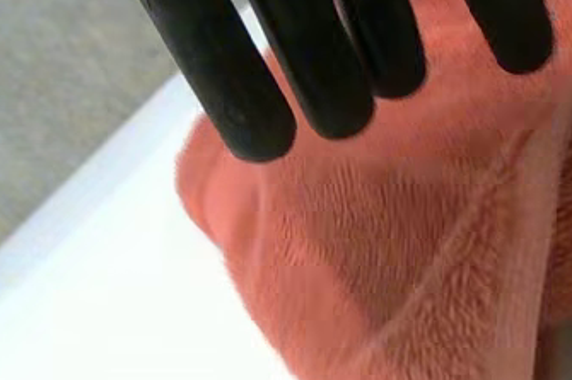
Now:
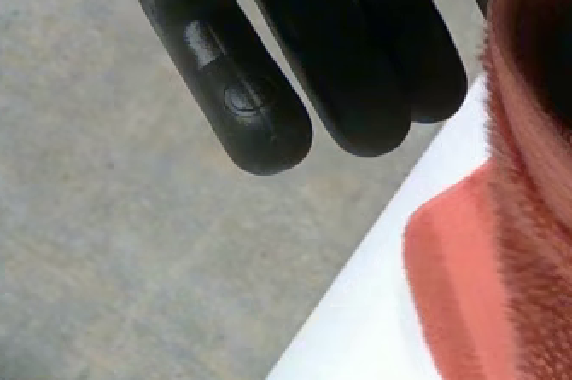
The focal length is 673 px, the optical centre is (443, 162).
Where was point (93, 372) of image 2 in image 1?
out of view
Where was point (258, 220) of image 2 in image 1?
[36, 54]
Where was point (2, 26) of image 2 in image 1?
out of view
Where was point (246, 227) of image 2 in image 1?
[21, 59]
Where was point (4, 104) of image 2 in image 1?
out of view
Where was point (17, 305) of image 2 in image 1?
out of view
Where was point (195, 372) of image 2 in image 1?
out of view
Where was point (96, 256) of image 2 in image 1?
out of view
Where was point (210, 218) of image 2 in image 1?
out of view
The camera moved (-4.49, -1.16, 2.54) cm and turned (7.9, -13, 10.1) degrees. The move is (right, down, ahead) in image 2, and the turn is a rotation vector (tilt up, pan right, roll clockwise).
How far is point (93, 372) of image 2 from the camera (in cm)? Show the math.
In image 1: out of view, so can't triangulate
Estimated depth ≈ 58.6 cm
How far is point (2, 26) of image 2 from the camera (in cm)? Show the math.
In image 1: out of view, so can't triangulate
Estimated depth ≈ 53.4 cm
